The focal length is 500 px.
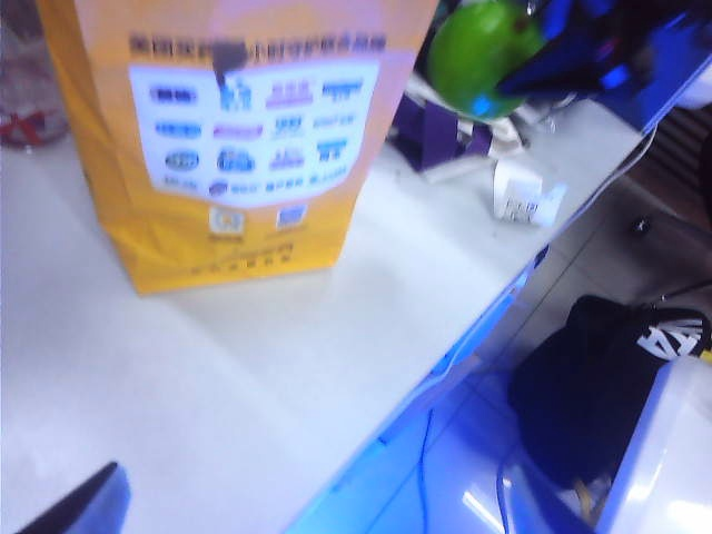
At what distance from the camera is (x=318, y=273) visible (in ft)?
1.353

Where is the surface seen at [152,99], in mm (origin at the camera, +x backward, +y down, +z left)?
(-223, -74, 93)

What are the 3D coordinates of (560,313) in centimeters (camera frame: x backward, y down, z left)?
(-150.6, 13.3, -57.8)

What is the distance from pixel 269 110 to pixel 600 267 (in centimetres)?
163.6

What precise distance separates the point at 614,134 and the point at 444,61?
1.296 ft

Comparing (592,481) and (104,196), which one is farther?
(592,481)

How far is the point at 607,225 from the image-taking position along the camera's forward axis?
1.784 metres

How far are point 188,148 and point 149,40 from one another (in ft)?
0.195

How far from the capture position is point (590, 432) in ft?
3.504

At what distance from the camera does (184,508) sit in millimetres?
296

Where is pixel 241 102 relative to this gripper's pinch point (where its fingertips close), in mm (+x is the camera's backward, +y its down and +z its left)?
(-138, -114, 47)

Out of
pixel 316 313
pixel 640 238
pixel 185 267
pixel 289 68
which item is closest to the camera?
pixel 289 68

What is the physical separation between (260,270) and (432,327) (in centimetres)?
14.5

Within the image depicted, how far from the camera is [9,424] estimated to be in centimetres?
29.4

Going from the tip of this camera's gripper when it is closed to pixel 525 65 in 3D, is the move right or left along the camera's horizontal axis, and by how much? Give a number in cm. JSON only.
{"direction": "right", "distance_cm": 11.0}

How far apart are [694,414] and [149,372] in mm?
463

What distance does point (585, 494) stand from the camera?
1107 mm

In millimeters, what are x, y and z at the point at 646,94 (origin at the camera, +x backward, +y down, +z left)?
(-621, -214, -344)

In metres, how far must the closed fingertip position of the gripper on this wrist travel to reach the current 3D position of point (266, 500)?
0.244

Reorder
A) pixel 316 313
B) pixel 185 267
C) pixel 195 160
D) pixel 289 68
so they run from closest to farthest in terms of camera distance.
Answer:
1. pixel 289 68
2. pixel 195 160
3. pixel 185 267
4. pixel 316 313

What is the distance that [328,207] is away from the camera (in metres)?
0.331

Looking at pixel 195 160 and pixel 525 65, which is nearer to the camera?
pixel 195 160

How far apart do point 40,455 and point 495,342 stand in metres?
1.223

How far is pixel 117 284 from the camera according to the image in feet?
1.179

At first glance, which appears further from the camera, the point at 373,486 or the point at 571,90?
the point at 373,486

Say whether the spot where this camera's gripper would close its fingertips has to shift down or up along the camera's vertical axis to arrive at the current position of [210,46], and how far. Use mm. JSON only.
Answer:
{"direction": "up", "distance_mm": 128}

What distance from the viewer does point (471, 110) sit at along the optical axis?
361 millimetres
